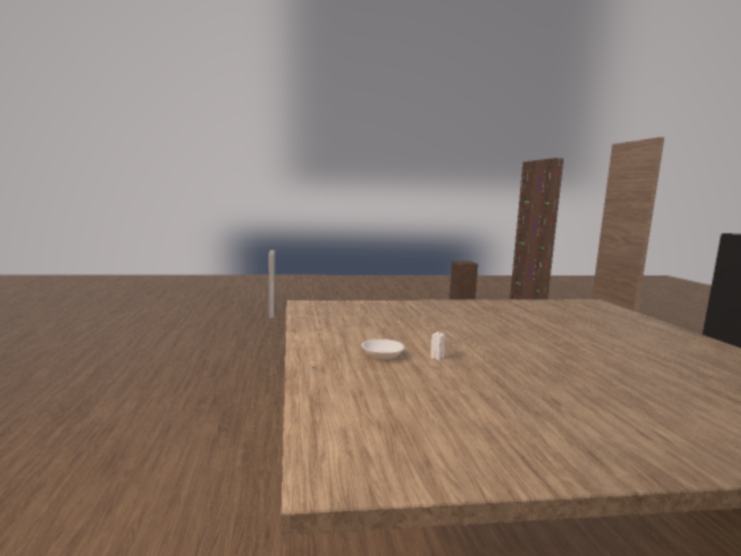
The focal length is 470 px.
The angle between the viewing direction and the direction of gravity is 80°.
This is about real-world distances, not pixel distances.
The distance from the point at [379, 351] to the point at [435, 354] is 12 centimeters.
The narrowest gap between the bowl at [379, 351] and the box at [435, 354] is 6 centimeters.
